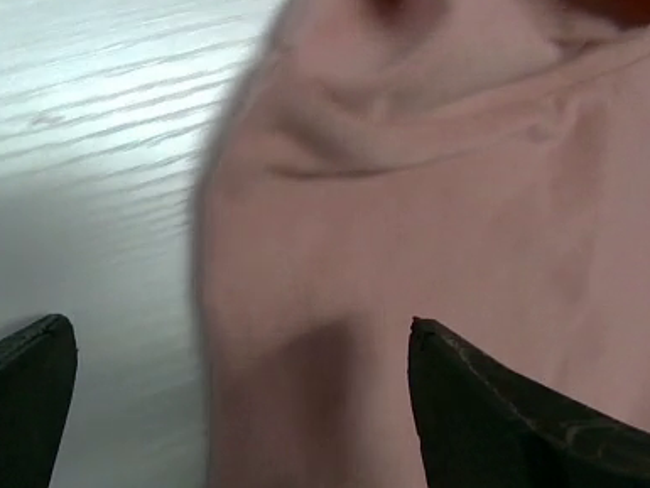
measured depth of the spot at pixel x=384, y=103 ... 16.9 centimeters
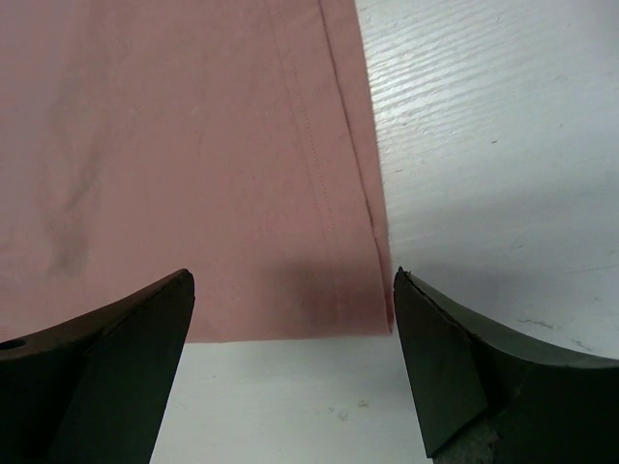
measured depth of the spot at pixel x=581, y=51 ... 15.8 centimeters
